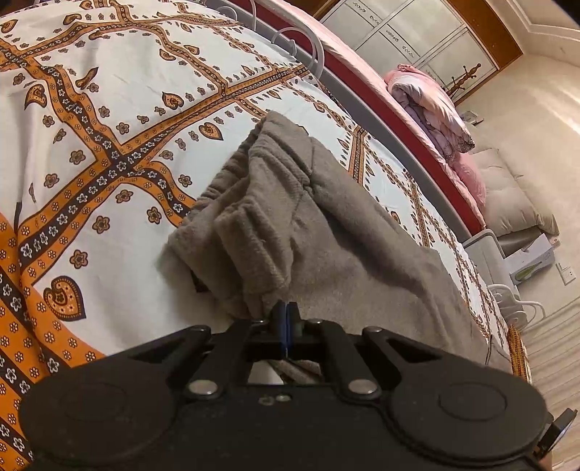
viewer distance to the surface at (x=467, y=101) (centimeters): 276.7
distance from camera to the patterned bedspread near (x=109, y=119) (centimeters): 15.8
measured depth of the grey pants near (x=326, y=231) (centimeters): 19.4
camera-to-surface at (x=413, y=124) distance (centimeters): 108.7
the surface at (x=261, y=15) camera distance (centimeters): 85.6
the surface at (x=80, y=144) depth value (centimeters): 13.4
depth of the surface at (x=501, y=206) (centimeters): 127.4
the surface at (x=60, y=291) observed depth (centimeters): 10.2
